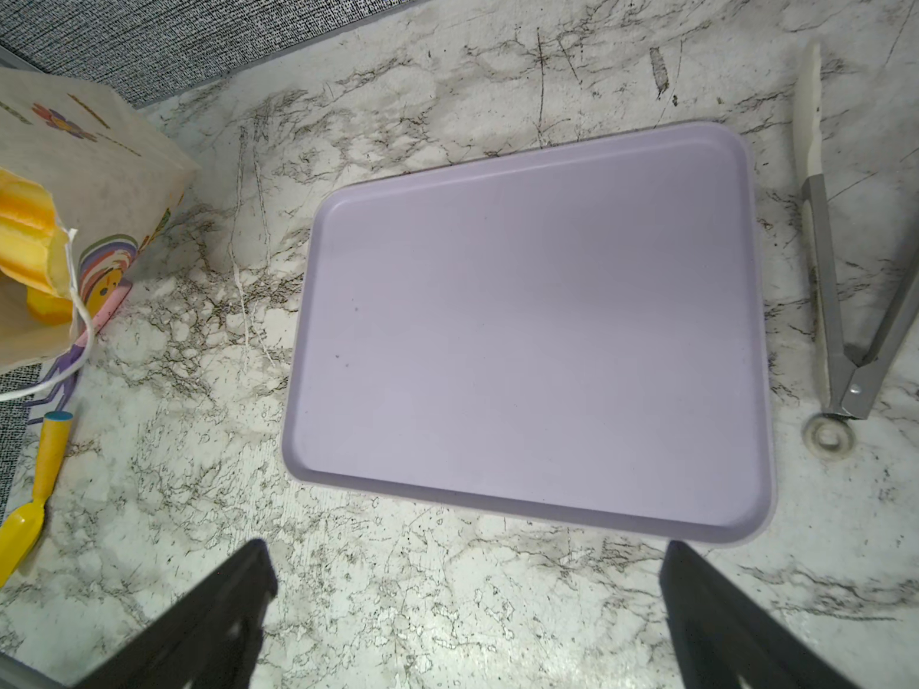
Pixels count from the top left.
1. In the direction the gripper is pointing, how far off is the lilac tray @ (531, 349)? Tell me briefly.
8.3 inches along the approach axis.
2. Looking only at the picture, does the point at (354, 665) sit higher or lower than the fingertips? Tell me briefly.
The point at (354, 665) is lower in the picture.
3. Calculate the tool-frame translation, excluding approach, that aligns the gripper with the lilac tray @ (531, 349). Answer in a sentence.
Go 2.0 inches right and 2.3 inches down.
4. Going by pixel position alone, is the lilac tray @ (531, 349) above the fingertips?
Yes.
